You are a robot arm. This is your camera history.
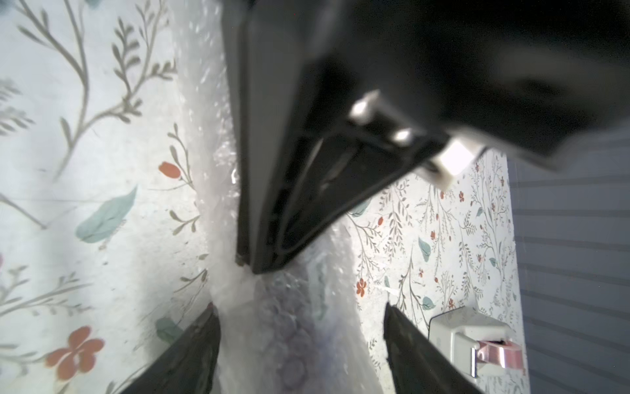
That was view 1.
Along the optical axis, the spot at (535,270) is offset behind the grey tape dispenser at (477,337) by 216 millimetres.
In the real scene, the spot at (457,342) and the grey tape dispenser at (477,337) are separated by 36 millimetres, point to point.
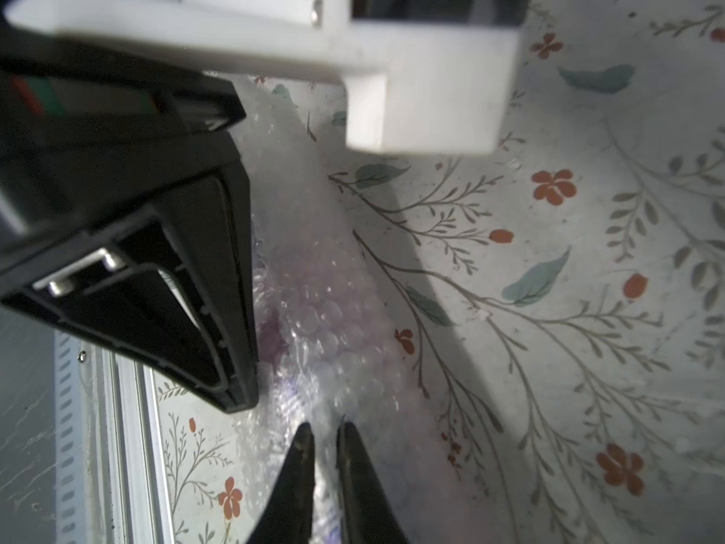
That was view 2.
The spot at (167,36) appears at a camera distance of 50 millimetres.
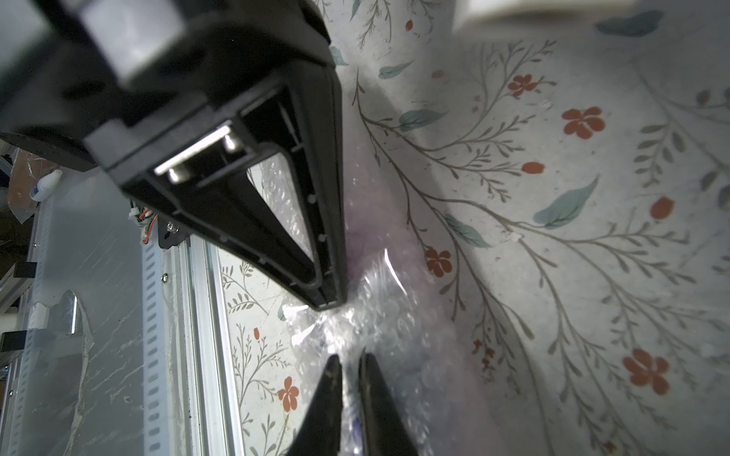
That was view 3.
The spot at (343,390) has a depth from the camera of 89 millimetres.
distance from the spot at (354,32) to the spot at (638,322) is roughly 245 millimetres
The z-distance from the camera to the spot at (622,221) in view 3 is 114 millimetres.
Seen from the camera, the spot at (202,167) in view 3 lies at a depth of 75 millimetres.
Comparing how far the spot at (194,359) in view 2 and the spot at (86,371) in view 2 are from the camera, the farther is the spot at (86,371) in view 2.
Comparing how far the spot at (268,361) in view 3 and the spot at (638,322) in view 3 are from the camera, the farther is the spot at (268,361) in view 3.
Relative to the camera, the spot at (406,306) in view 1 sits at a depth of 238 millimetres.
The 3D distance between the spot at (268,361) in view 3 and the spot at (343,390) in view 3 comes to 125 millimetres.
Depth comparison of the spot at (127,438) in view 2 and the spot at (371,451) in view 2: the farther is the spot at (127,438) in view 2.
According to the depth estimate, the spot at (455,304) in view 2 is 151 millimetres from the camera.
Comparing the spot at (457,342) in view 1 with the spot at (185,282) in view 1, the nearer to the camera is the spot at (185,282) in view 1.
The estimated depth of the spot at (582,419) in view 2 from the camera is 128 millimetres.
